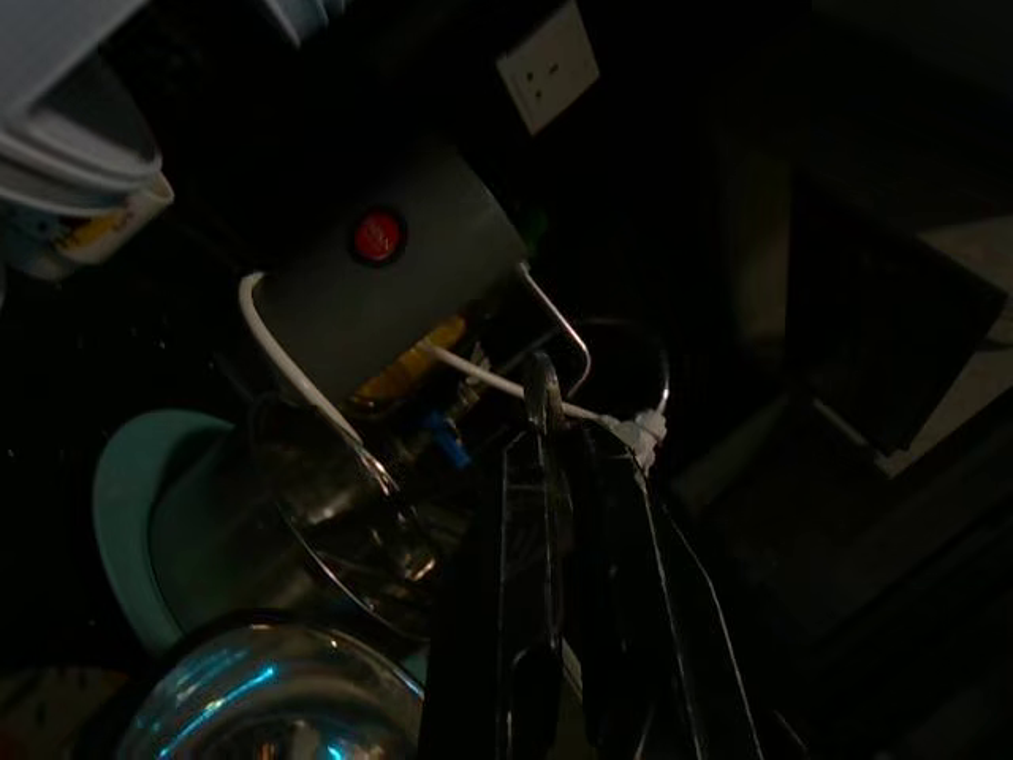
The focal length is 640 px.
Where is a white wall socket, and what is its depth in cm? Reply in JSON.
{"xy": [546, 72], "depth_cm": 54.2}
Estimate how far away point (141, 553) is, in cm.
26.4
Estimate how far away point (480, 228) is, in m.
0.475
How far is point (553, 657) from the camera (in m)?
0.067
